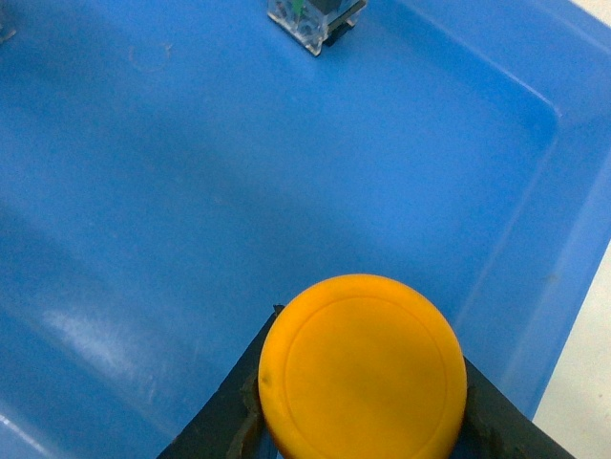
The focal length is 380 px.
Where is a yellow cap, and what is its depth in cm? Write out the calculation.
Pixel: (364, 377)
Endpoints: (260, 366), (464, 366)
Apparent size = 464 - 260 = 204 px
Real size ~ 3.6 cm
Depth = focal length * real size / apparent size = 380 * 3.6 / 204 = 6.7 cm
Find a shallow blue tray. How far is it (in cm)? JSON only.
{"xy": [198, 169], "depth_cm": 15.0}
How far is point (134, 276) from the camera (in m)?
0.135
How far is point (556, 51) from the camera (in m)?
0.169
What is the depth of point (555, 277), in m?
0.129
